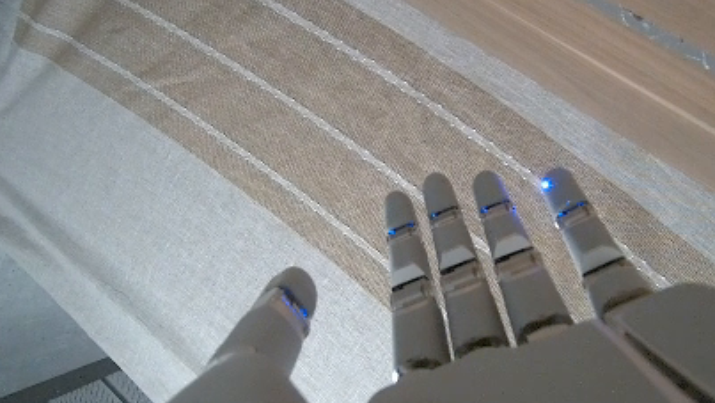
Q1. Along the viewing direction, how far away is the spot at pixel (534, 116)? (Unit: cm) No need to be exact.
A1. I'd say 51 cm.

Q2. which of the spot at pixel (132, 292) and the spot at pixel (499, 87) does the camera see from farther away
A2. The spot at pixel (132, 292) is more distant.

Q3. How much distance separates the camera from the spot at pixel (298, 178)? (Unit: cm) No need to be exact.
A3. About 66 cm from the camera.

Q4. The spot at pixel (123, 395) — depth? (Unit: cm) No need to be exact.
A4. Somewhere near 158 cm.

Q5. Could you estimate how far the spot at pixel (337, 16) is from the camera? (Unit: cm) No need to be exact.
A5. It's about 63 cm away.

